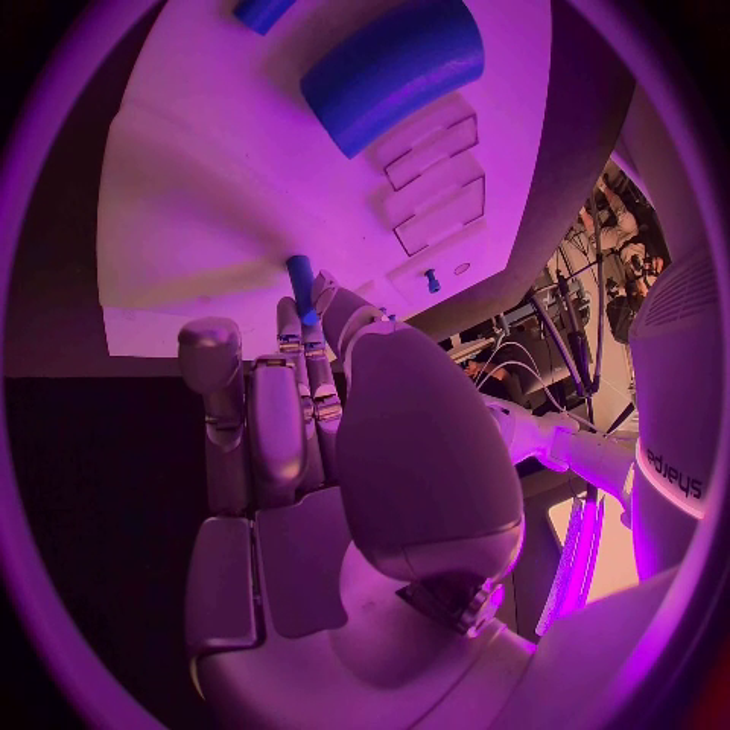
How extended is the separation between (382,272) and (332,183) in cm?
10.8

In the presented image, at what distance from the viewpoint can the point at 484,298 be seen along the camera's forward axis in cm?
40.9

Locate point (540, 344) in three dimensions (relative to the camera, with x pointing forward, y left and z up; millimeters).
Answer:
(1098, -1260, 111)

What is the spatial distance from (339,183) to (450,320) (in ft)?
1.453

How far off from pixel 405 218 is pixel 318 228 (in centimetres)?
5.9

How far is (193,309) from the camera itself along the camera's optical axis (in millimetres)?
144

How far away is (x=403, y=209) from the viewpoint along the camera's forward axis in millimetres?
114

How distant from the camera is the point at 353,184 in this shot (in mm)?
105

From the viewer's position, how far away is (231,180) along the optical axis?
75 millimetres

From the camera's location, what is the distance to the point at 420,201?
0.110 metres

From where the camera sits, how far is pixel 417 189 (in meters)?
0.103

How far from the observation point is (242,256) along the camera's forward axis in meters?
0.123

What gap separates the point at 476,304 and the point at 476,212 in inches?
14.27

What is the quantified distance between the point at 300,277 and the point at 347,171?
0.202 feet

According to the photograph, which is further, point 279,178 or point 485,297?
point 485,297

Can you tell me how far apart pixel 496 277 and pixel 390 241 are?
0.893ft

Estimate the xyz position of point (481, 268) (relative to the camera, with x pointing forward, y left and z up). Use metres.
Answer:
(0.255, -0.176, 0.112)

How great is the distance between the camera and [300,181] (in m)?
0.093

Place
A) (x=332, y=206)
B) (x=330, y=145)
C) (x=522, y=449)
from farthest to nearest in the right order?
(x=522, y=449), (x=332, y=206), (x=330, y=145)

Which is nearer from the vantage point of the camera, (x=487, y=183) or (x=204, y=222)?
(x=204, y=222)

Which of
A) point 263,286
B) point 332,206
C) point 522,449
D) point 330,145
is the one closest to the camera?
point 330,145

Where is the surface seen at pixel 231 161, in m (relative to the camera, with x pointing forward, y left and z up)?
(0.068, 0.061, 0.077)

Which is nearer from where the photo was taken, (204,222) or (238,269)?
(204,222)
